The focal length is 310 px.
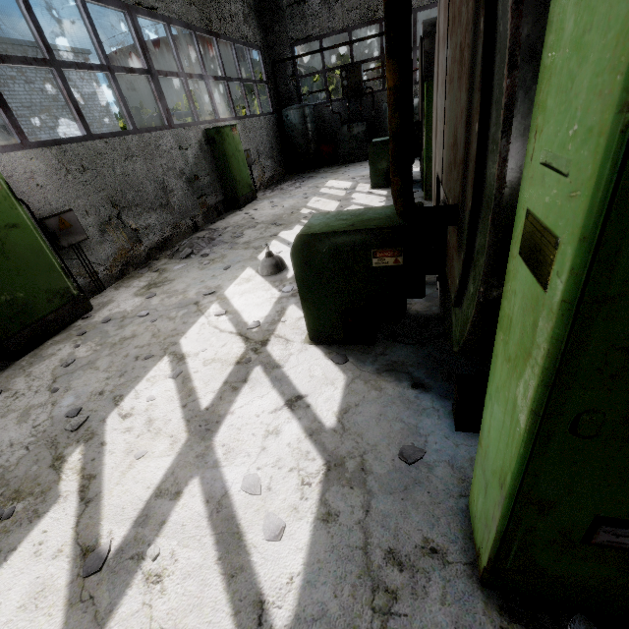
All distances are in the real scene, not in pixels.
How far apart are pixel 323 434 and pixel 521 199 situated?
7.34 ft

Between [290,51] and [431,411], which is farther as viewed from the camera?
[290,51]

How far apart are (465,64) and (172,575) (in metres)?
3.40

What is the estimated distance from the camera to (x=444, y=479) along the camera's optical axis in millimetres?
2189

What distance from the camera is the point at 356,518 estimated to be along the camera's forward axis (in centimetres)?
208

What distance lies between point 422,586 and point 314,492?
0.83 m

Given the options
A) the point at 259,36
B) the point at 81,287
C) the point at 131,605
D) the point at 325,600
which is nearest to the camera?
the point at 325,600

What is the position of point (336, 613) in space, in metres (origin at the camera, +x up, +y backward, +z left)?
(-1.62, -1.70, -0.12)

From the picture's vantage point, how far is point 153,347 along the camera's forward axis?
14.1 feet

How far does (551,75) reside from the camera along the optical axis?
778mm

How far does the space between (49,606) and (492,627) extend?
2.58m

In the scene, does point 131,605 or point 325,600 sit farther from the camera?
point 131,605

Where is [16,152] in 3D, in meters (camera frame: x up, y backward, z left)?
(2.60, -5.07, 4.81)

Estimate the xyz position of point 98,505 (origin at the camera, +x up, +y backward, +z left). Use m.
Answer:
(-1.50, -2.47, 1.70)

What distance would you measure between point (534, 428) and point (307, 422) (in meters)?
2.08

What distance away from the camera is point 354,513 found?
211 centimetres

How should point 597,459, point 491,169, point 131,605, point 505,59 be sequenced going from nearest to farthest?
point 597,459 → point 505,59 → point 491,169 → point 131,605

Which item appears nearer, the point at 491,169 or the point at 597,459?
the point at 597,459

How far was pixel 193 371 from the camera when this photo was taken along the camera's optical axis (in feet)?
12.2

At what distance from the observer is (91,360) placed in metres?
4.30

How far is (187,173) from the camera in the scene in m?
8.95

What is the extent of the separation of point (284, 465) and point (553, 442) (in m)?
1.97

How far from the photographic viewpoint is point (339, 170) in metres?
14.0
